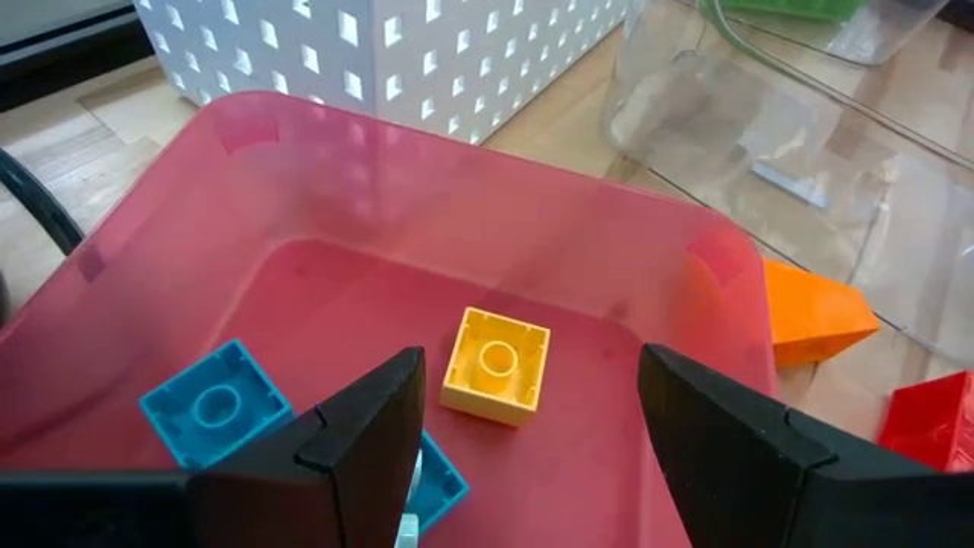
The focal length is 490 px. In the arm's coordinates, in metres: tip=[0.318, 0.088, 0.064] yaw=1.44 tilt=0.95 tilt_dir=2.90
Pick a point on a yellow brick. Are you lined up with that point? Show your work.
Yellow brick: at (498, 363)
Spot straight below the gripper: (486, 456)
Gap right in the image ~ 0.001 m
Gap up in the image ~ 0.027 m
Image right, in the arm's axes = (cos(yaw), sin(yaw)) = (cos(1.44), sin(1.44)) = (0.130, 0.991)
Image up, in the arm's axes = (-sin(yaw), cos(yaw)) = (-0.991, 0.130)
Move = gap right * image right + gap up * image up = 0.001 * (0.130, 0.991) + 0.027 * (-0.991, 0.130) = (-0.027, 0.005) m
Goal = tip + move = (0.318, 0.088) + (-0.027, 0.005) = (0.291, 0.093) m
Length of the move = sqrt((-0.027)**2 + 0.005**2) = 0.027 m
Lined up (within 0.02 m)? 0.027 >= 0.02, so no
